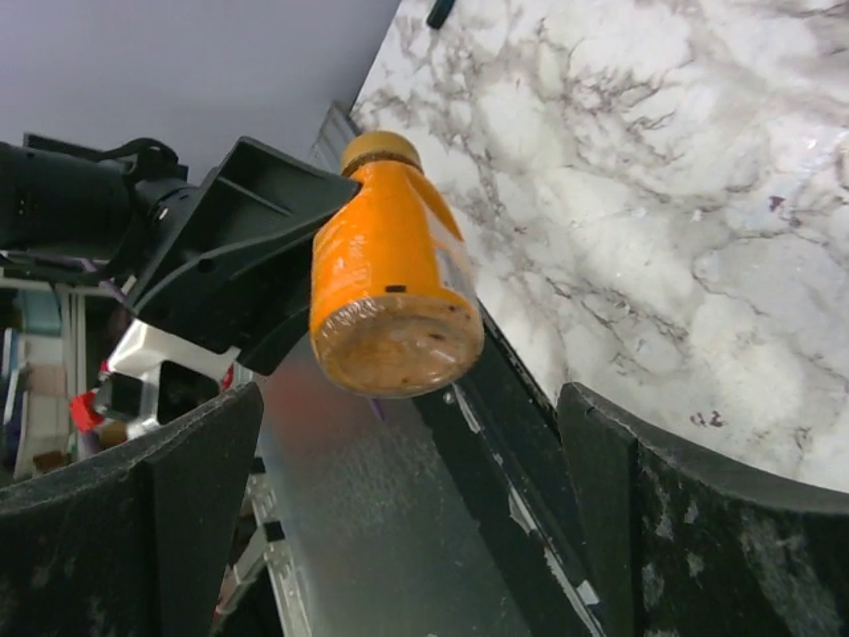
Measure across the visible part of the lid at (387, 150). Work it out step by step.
Actual size ≈ 3.3 cm
Edges: (343, 152), (414, 149)
Size in pixels = √((414 - 343)² + (152 - 149)²) = 71 px
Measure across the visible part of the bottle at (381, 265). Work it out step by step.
Actual size ≈ 5.9 cm
Edges: (312, 280), (464, 249)
Size in pixels = √((464 - 312)² + (280 - 249)²) = 155 px
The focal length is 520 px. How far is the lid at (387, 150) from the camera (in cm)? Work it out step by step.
Depth = focal length × actual size / size in pixels = 520 × 3.3 / 71 = 24.2 cm
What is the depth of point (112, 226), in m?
0.287
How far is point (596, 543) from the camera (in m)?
0.115
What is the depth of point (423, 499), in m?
0.538
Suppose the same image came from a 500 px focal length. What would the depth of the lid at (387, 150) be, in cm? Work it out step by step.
Depth = focal length × actual size / size in pixels = 500 × 3.3 / 71 = 23.2 cm
